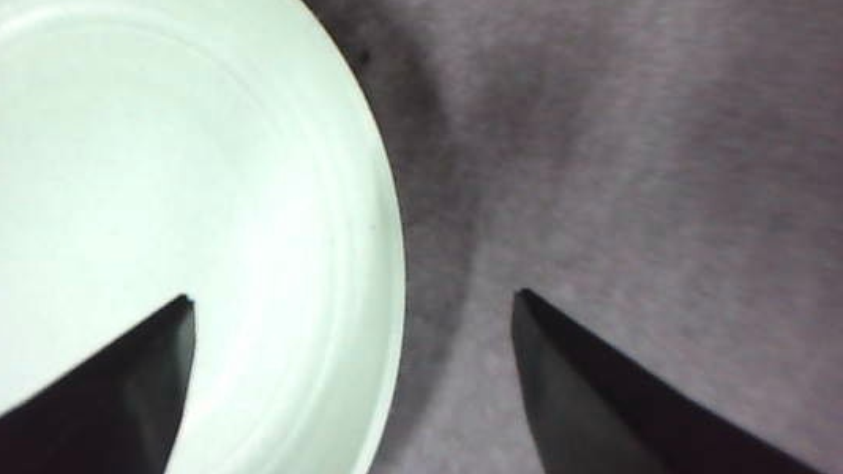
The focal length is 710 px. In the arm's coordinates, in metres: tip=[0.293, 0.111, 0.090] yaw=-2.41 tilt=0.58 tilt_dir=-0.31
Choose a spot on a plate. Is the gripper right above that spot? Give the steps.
Plate: at (97, 119)
Where the gripper would land: (408, 296)
Offset right in the image ~ -0.097 m
Offset up in the image ~ 0.046 m
Image right, in the arm's axes = (cos(yaw), sin(yaw)) = (cos(-2.41), sin(-2.41)) = (-0.744, -0.668)
Image up, in the arm's axes = (-sin(yaw), cos(yaw)) = (0.668, -0.744)
Move = offset right * image right + offset up * image up = -0.097 * (-0.744, -0.668) + 0.046 * (0.668, -0.744) = (0.103, 0.031) m
Goal = tip + move = (0.293, 0.111) + (0.103, 0.031) = (0.396, 0.142) m
Length of the move = sqrt(0.103**2 + 0.031**2) = 0.108 m
Lined up (within 0.02 m)? 0.108 >= 0.02, so no
